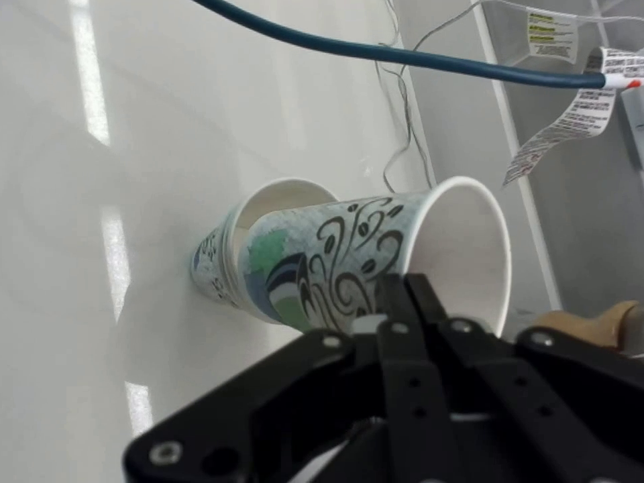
Find the distance between the spot at pixel (136,243) and the camera.
(1) 170 mm
(2) 368 mm
2
how far apart the spot at pixel (639,248) and the spot at pixel (382,326)
(1) 766 mm
(2) 391 mm
(3) 1501 mm
2
Which has the larger depth value, the spot at pixel (378,105) or the spot at pixel (137,366)?
(1) the spot at pixel (137,366)
(2) the spot at pixel (378,105)
2
The spot at pixel (382,326) further away than the spot at pixel (639,248)?
(1) No
(2) Yes
1
depth of the spot at pixel (539,149)
(1) 604 mm
(2) 398 mm
(3) 262 mm
(4) 918 mm
2
The spot at pixel (106,364) is how far from the camera?
(1) 574 mm
(2) 974 mm
(3) 339 mm
(4) 1651 mm
3
How far off is the spot at pixel (136,243) from the spot at pixel (539,149)?
(1) 324 mm
(2) 173 mm
1
